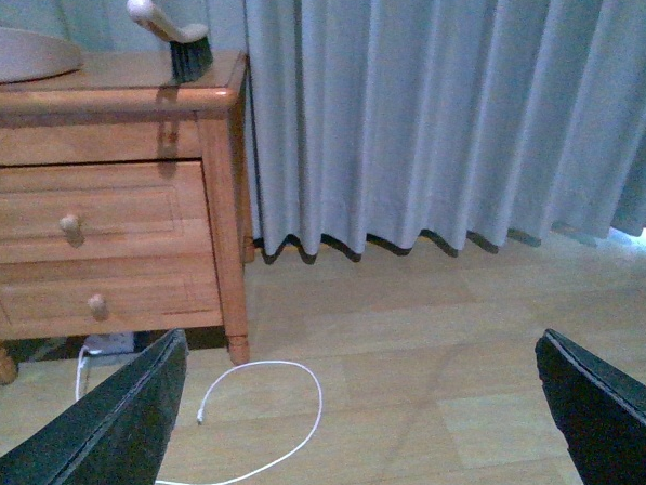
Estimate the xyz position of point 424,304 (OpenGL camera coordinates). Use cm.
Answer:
(23.9, -14.7, -101.1)

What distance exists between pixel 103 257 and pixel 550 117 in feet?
2.91

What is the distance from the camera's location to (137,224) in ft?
2.00

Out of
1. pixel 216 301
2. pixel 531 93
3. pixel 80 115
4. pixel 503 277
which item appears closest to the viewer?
pixel 80 115

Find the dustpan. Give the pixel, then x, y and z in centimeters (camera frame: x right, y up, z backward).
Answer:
(187, 55), at (-18.0, 24.9, -57.5)

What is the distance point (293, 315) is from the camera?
3.196ft

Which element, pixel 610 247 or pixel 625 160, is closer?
pixel 625 160

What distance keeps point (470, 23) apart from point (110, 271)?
0.78m

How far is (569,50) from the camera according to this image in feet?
2.76

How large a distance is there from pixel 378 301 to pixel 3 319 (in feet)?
2.38

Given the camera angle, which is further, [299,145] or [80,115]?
[299,145]

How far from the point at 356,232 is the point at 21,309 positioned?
0.65 m

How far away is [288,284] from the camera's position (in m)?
1.07

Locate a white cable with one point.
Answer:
(201,411)

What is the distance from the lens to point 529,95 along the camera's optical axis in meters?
0.87

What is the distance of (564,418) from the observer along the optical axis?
0.09m

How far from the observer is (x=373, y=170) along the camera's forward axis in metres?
0.96

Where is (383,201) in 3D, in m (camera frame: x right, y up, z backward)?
(0.136, 0.091, -0.973)

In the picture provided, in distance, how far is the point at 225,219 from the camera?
0.61 meters
